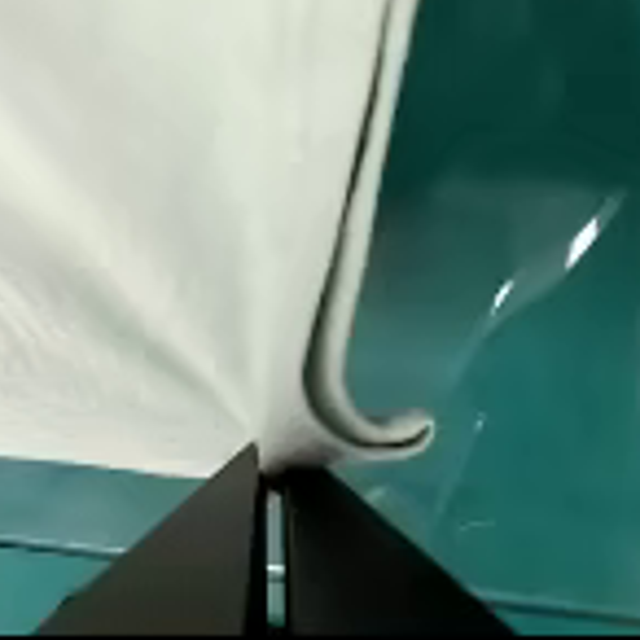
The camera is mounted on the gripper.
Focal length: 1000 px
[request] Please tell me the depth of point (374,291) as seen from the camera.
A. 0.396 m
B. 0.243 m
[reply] B
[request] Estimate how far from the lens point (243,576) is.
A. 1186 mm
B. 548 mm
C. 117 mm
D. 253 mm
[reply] C
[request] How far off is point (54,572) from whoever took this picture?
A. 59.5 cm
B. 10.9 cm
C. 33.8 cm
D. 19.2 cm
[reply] C
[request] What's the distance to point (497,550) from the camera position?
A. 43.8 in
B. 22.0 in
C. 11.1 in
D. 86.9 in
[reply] C
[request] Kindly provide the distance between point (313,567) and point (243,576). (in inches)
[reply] 0.4 in
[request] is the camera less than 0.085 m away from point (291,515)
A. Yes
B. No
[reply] B
